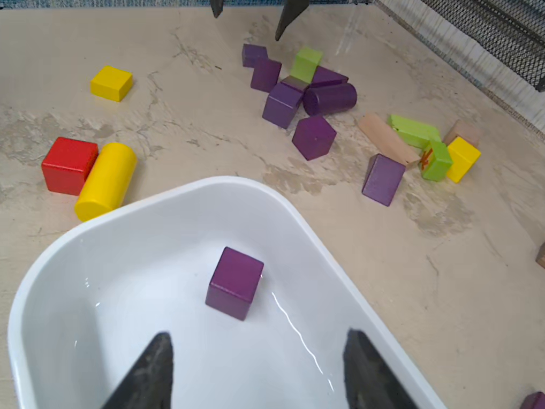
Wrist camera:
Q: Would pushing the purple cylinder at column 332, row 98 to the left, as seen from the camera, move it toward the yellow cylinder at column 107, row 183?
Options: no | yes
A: yes
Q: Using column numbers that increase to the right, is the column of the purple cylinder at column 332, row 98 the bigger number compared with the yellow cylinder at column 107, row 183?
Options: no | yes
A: yes
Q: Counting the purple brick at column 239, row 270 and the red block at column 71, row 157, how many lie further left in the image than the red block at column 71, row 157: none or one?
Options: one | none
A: none
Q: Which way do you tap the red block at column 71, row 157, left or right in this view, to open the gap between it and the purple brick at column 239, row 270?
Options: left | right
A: left
